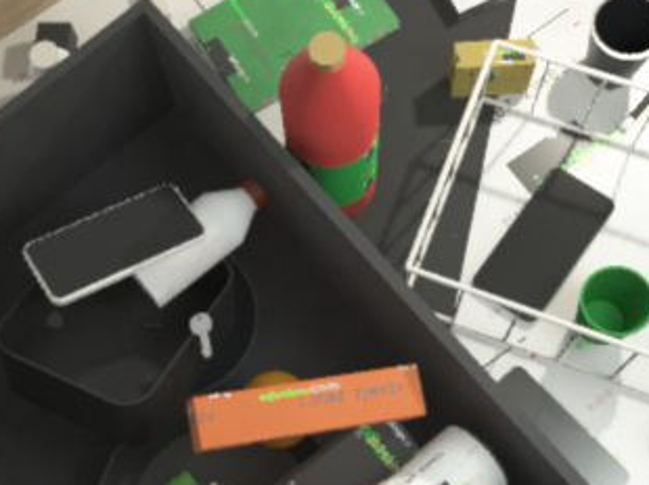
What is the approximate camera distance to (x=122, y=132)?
129.1 cm

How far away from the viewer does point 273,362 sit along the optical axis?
124.7 centimetres

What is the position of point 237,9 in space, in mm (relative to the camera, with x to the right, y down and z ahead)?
(-95, -255, 1351)

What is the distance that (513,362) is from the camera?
4.087 ft

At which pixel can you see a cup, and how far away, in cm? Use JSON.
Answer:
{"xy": [624, 34], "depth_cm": 131.5}

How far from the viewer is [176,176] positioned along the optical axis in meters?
1.309

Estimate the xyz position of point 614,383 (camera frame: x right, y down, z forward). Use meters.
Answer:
(0.279, 0.137, 1.231)

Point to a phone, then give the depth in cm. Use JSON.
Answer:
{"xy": [114, 243], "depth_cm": 110.8}

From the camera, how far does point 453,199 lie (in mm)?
1295

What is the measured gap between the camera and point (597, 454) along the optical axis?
120.9cm

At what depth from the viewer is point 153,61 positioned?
1217 millimetres

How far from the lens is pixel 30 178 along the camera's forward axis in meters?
1.224
